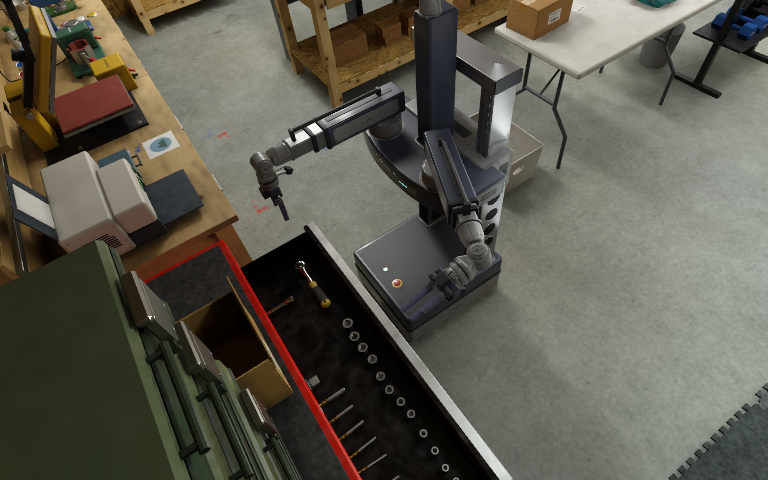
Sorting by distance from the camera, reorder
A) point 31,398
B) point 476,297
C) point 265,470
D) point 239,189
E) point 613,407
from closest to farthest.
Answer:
point 31,398 → point 265,470 → point 613,407 → point 476,297 → point 239,189

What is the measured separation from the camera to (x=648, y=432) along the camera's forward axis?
1.888m

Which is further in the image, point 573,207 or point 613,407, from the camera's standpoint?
point 573,207

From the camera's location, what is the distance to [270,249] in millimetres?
2651

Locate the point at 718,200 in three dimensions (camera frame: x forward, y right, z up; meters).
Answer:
(2.568, 1.887, 0.223)

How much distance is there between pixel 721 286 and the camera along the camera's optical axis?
88.62 inches

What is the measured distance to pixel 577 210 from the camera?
2.617 meters

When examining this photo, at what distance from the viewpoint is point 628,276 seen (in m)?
2.331

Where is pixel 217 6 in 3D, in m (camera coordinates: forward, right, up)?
(4.586, -1.678, 2.353)

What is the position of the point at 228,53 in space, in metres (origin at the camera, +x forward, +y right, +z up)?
(4.018, -1.372, 1.646)

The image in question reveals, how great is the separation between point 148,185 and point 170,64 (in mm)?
2807

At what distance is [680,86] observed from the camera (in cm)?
319.0

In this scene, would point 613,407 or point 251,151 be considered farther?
point 251,151

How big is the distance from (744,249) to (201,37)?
447.0cm

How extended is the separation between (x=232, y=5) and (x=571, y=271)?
13.682ft

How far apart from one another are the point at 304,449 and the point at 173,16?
4.845 metres

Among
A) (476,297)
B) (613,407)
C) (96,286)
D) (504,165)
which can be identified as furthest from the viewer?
(476,297)

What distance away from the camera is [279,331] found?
1.351 meters

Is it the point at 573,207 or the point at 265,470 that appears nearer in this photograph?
the point at 265,470

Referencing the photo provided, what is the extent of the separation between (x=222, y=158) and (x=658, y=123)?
2.940 m

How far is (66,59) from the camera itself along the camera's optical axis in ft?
7.984

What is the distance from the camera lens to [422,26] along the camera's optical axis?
129.9cm

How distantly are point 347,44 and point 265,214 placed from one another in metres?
1.395
